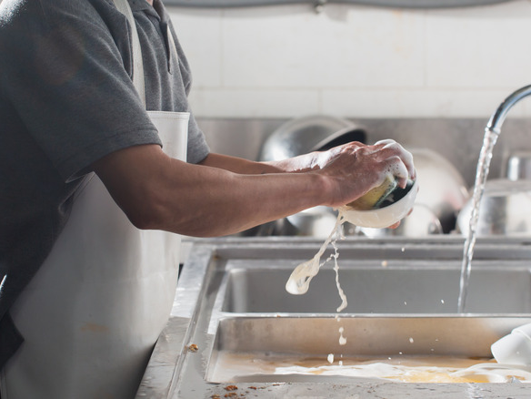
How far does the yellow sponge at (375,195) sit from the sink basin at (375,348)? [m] 0.31 m.
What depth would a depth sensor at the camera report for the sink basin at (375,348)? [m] 1.64 m.
